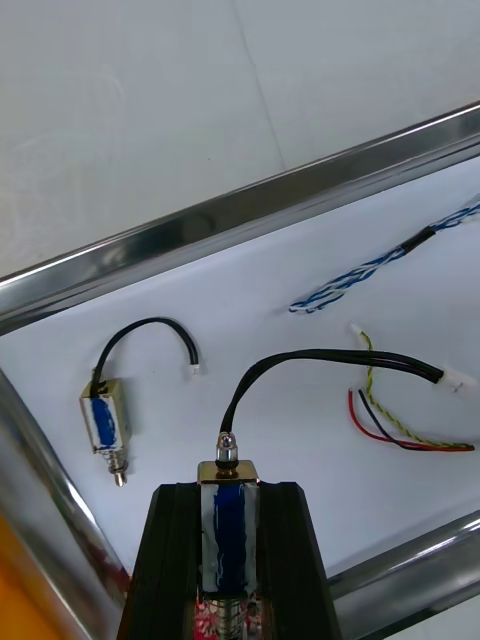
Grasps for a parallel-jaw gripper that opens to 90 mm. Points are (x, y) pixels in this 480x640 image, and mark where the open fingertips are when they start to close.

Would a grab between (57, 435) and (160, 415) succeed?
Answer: Yes

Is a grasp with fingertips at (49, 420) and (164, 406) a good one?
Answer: Yes

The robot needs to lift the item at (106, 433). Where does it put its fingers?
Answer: [[64, 425], [150, 409]]

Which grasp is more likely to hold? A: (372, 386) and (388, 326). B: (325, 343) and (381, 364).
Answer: A

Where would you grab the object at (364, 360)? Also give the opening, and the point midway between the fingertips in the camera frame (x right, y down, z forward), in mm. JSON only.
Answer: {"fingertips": [[336, 379], [350, 326]], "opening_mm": 28, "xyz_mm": [56, 22, 196]}

